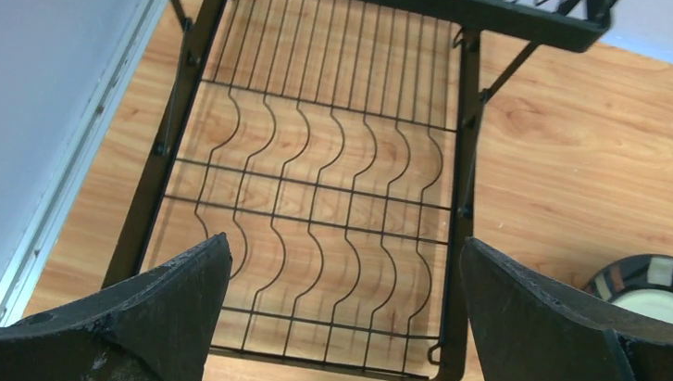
Q1. So how far away from us is point 376,96 in this picture? Round it. Write numbers in words.
A1. Forty-six centimetres

Q2. Is point 160,230 in excess of 30 centimetres from the lens?
A2. Yep

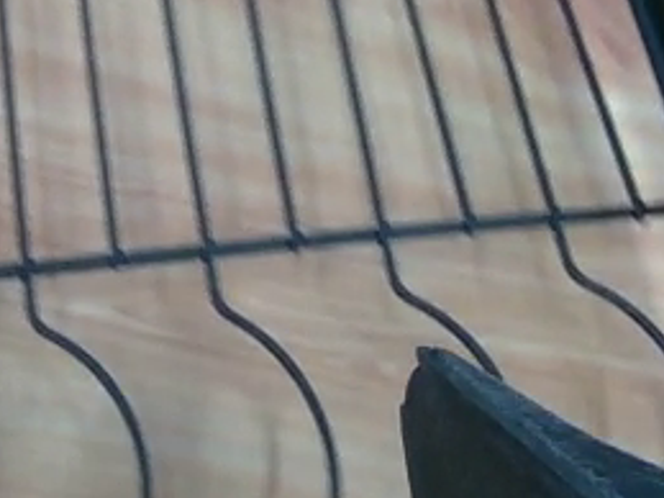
Q3. So how far away from us is point 308,163 in this picture? Round it. Write numbers in words.
A3. Twenty-six centimetres

Q4. Is point 401,8 in excess of 13 centimetres from the lens?
A4. Yep

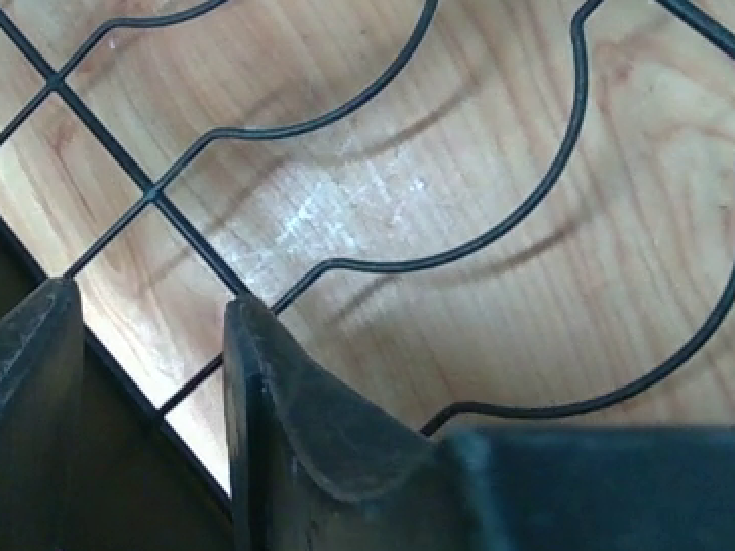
Q5. So how far away from us is point 188,210 in this picture? Round it. Write numbers in words.
A5. Twenty centimetres

Q6. Is point 192,216 in excess of 50 centimetres from the lens?
A6. Nope

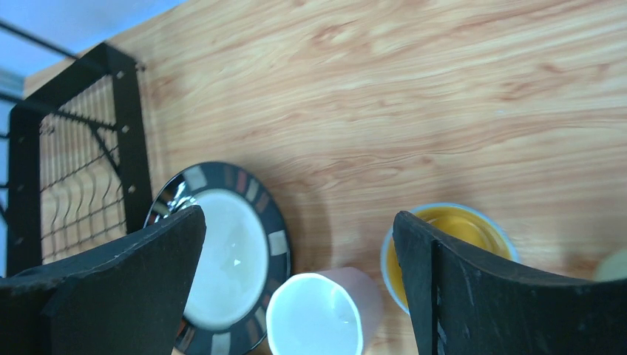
Q7. So how far away from us is point 71,140 in this picture? Round it. Write numbers in words.
A7. Sixty-one centimetres

Q8. Is point 143,269 in excess of 5 centimetres from the lens?
A8. Yep

